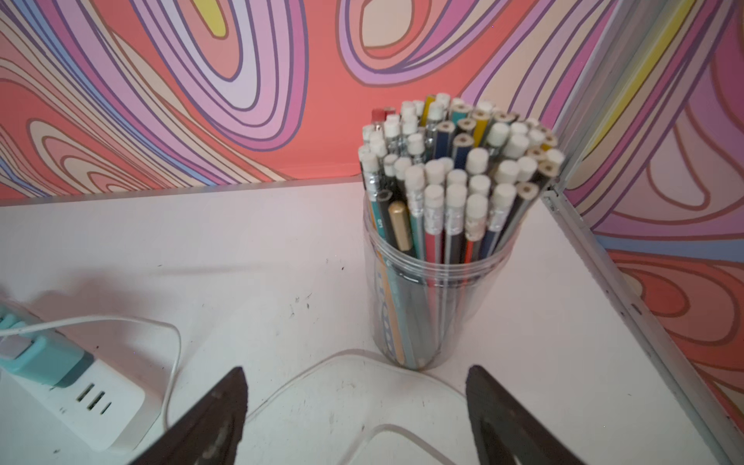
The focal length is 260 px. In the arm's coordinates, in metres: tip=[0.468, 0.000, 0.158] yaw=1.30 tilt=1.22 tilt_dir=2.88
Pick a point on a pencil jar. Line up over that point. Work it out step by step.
Pencil jar: at (434, 282)
Where the gripper would land: (368, 440)
Offset right in the picture ~ 0.035 m
Offset up in the picture ~ 0.042 m
Picture right, in the arm's axes = (cos(yaw), sin(yaw)) = (cos(1.30), sin(1.30)) = (0.267, 0.964)
Picture up, in the arm's axes = (-sin(yaw), cos(yaw)) = (-0.964, 0.267)
Move = offset right * picture right + offset up * picture up = 0.035 * (0.267, 0.964) + 0.042 * (-0.964, 0.267) = (-0.031, 0.045) m
New position = tip + move = (0.468, 0.000) + (-0.031, 0.045) = (0.437, 0.045) m
Length of the move = sqrt((-0.031)**2 + 0.045**2) = 0.055 m
Lined up to begin with (within 0.02 m)? 0.055 >= 0.02, so no
